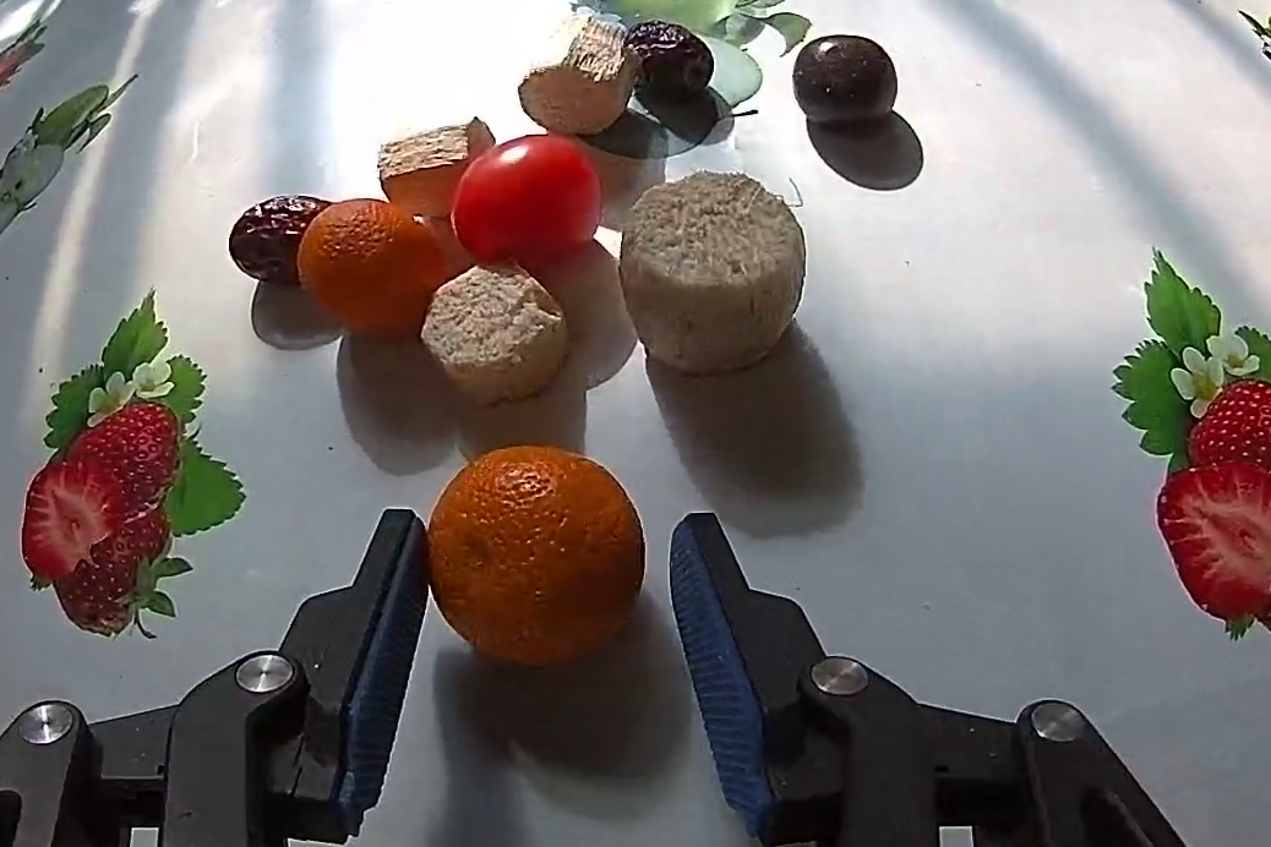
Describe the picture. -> A black gripper with blue pads reaches around an orange citrus fruit on a pale, strawberry-patterned surface, with a shiny red tomato-like fruit, another orange fruit, dark fruits and pale cut chunks beyond it.
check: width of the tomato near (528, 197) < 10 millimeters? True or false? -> False
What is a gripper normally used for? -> It is used for grasping and picking up objects.
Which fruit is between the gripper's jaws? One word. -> Tangerine
